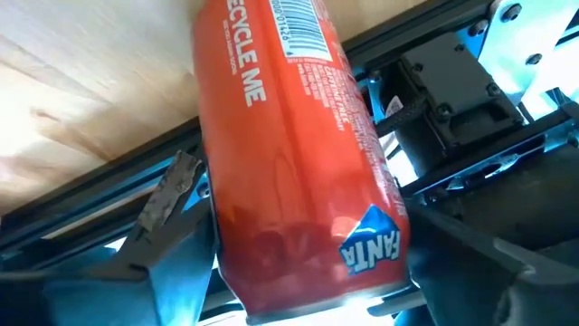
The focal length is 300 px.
> tool tip to the orange can, in tool frame
Left by 8 millimetres, up by 29 millimetres, back by 18 millimetres.
